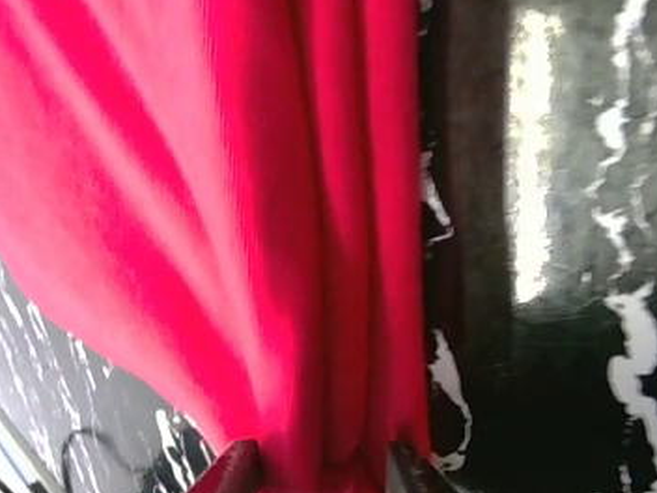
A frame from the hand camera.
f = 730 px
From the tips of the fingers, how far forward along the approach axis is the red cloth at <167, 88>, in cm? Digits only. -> 4
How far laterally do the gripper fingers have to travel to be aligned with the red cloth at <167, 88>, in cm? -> left: 3
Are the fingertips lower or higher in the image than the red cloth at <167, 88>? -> lower
